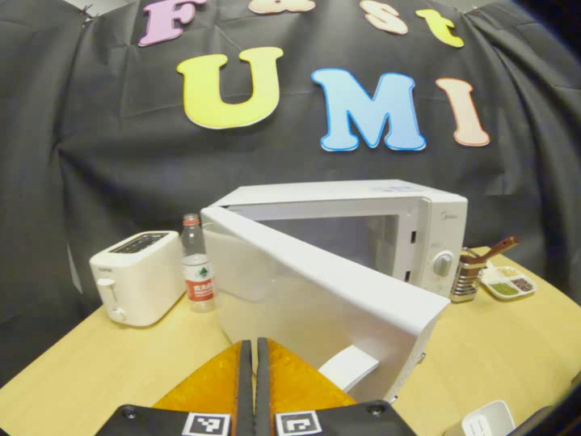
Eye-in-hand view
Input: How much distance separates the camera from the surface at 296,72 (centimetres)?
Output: Around 70.2 cm.
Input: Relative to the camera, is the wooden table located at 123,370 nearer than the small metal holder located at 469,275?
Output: Yes.
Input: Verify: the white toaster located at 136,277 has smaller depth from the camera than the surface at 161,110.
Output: Yes.
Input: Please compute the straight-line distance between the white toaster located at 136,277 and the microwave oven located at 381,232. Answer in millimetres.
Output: ~478 mm
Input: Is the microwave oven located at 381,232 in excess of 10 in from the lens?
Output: Yes.
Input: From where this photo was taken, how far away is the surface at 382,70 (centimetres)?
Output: 70.7 cm.
